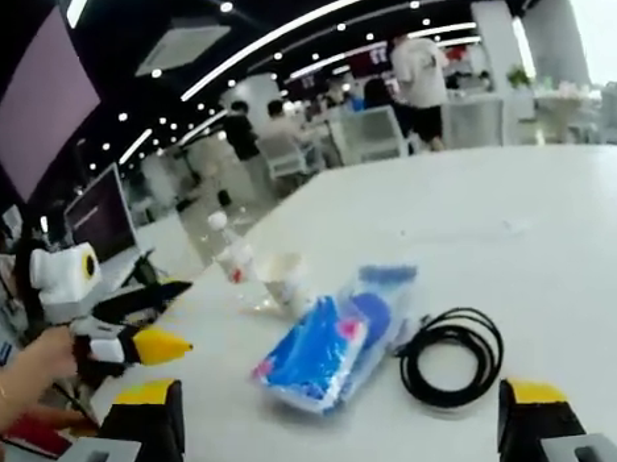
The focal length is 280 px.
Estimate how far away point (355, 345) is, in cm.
30.3
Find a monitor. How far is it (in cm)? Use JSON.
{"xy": [99, 220], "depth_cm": 54.7}
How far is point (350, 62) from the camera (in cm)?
254.9
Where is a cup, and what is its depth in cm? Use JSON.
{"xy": [274, 270], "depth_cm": 41.5}
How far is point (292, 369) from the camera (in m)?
0.259
